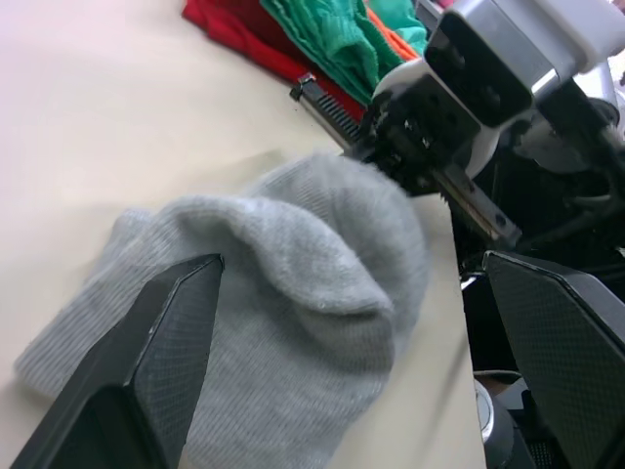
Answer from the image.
1. If I'm looking through this camera, how far away is point (338, 313)?
About 4.1 inches
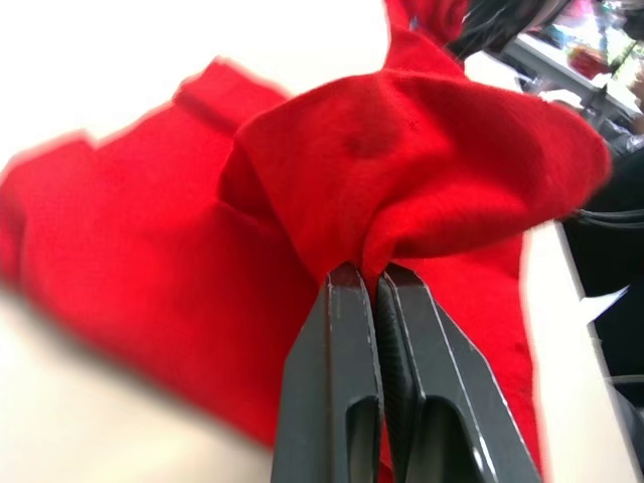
2. If I'm looking through this camera, how far away is point (377, 230)?
About 3.4 inches
